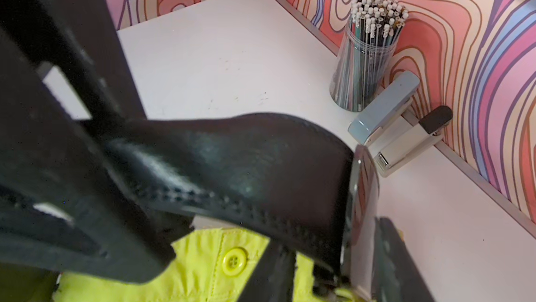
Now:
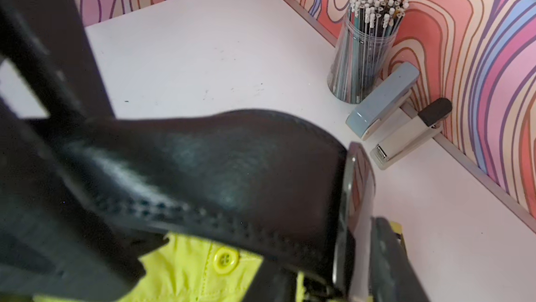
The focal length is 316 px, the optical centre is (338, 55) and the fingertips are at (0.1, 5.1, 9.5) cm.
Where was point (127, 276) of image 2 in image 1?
[160, 257]
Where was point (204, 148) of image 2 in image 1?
[226, 145]
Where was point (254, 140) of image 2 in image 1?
[269, 140]
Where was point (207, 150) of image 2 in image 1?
[228, 146]
